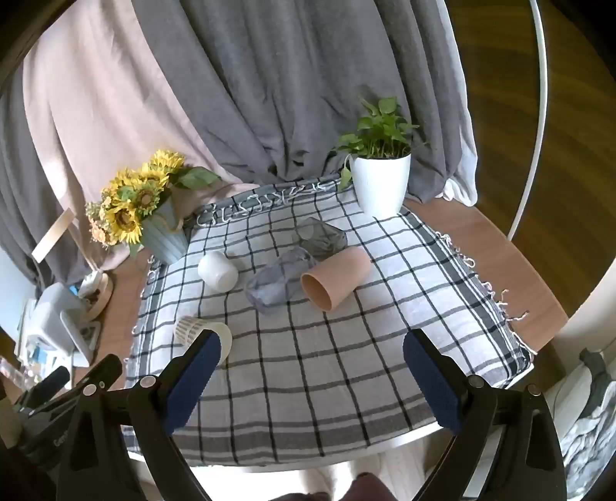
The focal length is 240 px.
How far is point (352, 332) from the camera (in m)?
0.353
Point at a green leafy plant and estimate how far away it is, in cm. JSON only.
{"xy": [385, 131], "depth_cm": 37.6}
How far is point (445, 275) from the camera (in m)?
0.390
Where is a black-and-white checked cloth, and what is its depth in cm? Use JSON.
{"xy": [308, 383], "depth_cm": 30.6}
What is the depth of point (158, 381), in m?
0.065
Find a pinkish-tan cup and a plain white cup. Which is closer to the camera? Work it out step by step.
Pinkish-tan cup: pixel (337, 277), depth ≈ 35.4 cm
Plain white cup: pixel (219, 273), depth ≈ 41.7 cm
Compare the depths: 35.4 < 41.7
Answer: pinkish-tan cup
